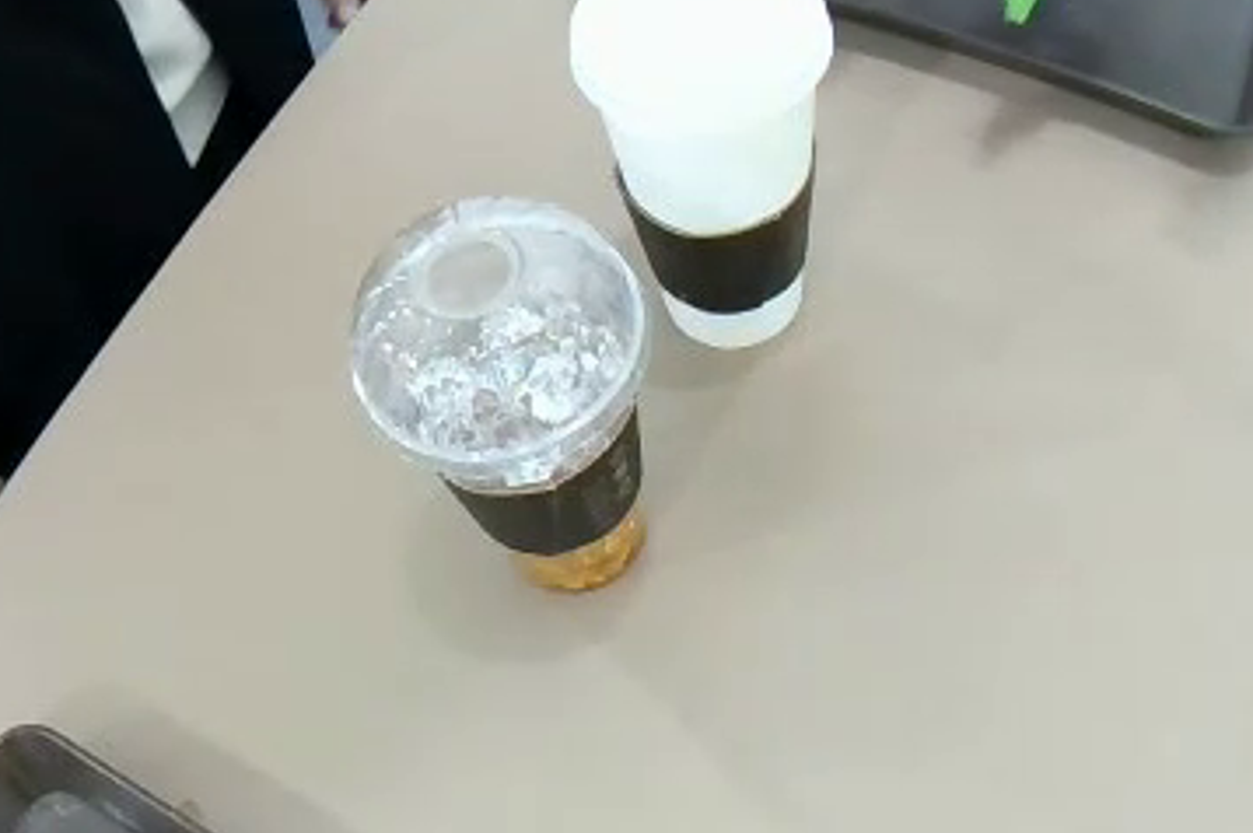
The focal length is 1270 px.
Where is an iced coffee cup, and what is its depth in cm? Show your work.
Pixel: (502, 316)
Opposite edges: (358, 395), (635, 395)
Size in the image = 635 - 358 = 277 px
Physical size ≈ 8.2 cm
Distance = focal length × physical size / size in the image = 1270 × 8.2 / 277 = 37.6 cm
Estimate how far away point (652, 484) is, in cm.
51.5
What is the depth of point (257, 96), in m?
0.730
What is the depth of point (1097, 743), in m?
0.427
